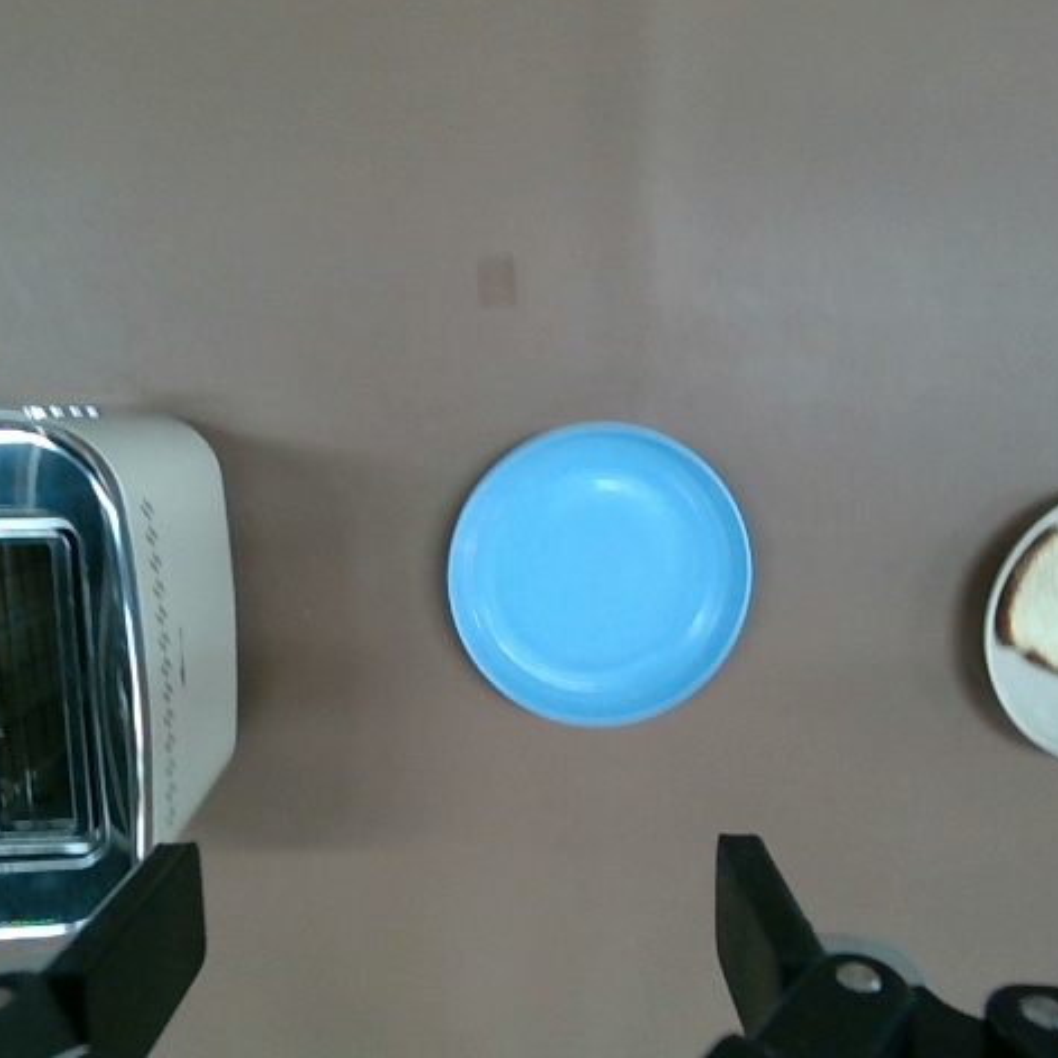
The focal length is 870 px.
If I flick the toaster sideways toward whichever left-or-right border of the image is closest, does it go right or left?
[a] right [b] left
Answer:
[b] left
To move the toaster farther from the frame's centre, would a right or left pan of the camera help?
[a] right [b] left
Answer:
[a] right
